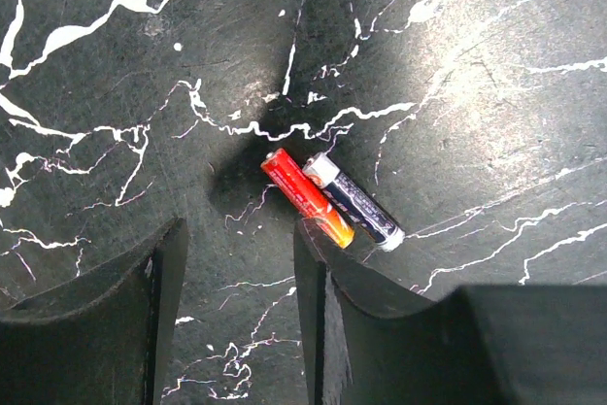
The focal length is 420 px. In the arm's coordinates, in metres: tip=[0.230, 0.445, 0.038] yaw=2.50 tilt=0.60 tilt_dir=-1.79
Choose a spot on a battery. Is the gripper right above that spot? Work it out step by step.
Battery: pixel (281, 167)
Spot straight below the gripper: (252, 206)
Gap right in the picture ≈ 0.013 m
Gap up in the picture ≈ 0.020 m
Picture right, in the arm's axes = (cos(yaw), sin(yaw)) = (cos(2.50), sin(2.50)) = (-0.801, 0.598)
Picture up, in the arm's axes = (-sin(yaw), cos(yaw)) = (-0.598, -0.801)
Move = gap right × picture right + gap up × picture up = 0.013 × (-0.801, 0.598) + 0.020 × (-0.598, -0.801) = (-0.022, -0.008) m
Goal = tip + move = (0.230, 0.445) + (-0.022, -0.008) = (0.208, 0.437) m
Distance to move = √((-0.022)² + (-0.008)²) = 0.023 m
Lined up (within 0.02 m)? 0.023 ≥ 0.02, so no
